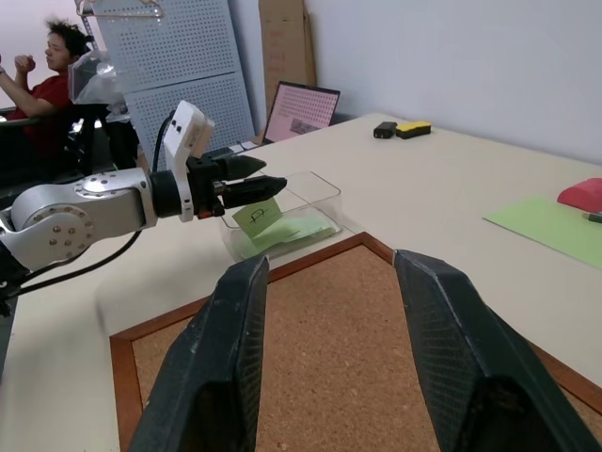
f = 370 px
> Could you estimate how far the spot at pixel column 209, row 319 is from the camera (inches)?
approximately 2.7 in
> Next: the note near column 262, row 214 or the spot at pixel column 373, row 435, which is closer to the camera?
the spot at pixel column 373, row 435
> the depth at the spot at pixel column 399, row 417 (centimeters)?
approximately 24.4 cm
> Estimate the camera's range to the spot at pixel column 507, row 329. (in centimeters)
approximately 6.4 cm
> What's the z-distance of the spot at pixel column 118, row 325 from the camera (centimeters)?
approximately 36.6 cm
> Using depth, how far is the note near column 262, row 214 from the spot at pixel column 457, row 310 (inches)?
approximately 14.7 in
